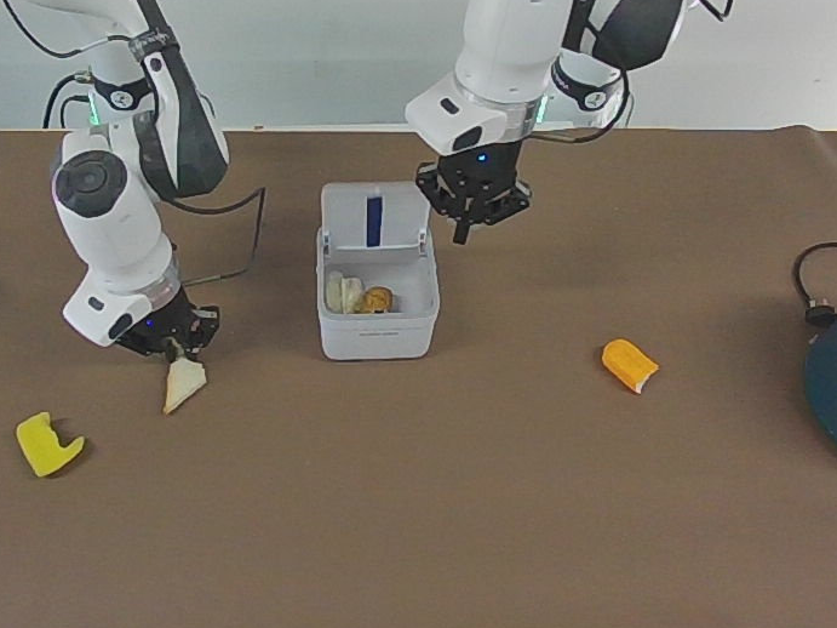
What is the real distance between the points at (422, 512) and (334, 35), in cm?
131.1
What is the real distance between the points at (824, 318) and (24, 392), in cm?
108.1
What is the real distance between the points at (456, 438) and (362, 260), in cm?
27.7
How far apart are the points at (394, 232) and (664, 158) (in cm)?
53.2
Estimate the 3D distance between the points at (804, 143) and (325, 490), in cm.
98.4
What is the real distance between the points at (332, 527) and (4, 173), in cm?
76.3
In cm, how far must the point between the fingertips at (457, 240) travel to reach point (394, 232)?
11.8
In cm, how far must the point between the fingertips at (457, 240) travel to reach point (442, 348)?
19.2
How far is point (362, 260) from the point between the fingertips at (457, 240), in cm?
20.4
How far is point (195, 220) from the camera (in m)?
1.132
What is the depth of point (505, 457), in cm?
91.9
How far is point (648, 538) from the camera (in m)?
0.862
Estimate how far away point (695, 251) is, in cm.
110.4
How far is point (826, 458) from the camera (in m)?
0.925
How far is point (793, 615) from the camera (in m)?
0.819
